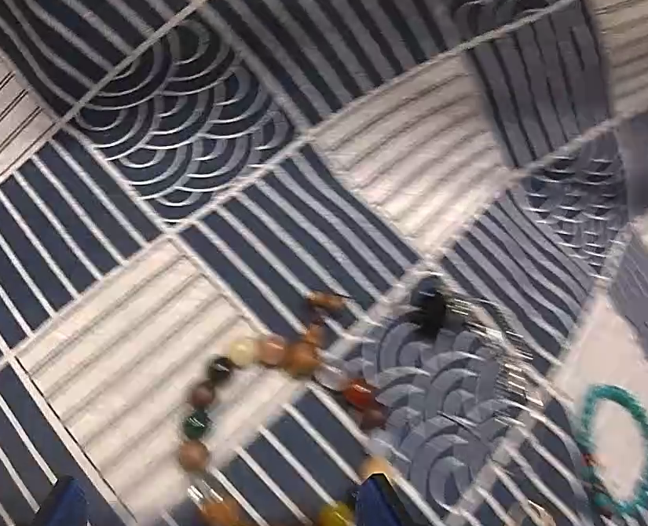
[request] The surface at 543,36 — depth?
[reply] It's about 18.3 centimeters away.
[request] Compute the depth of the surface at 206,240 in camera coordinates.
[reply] About 17.9 centimeters from the camera.
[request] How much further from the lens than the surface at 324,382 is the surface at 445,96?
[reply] Around 4.0 centimeters, I think.
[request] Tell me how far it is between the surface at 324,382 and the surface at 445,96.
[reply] That's roughly 13.4 centimeters.
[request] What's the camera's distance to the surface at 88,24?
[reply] Roughly 15.2 centimeters from the viewpoint.
